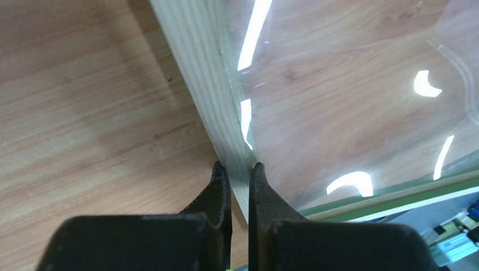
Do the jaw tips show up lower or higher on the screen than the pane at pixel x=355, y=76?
lower
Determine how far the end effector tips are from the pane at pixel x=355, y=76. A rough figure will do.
3 in
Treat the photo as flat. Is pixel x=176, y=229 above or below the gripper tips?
below
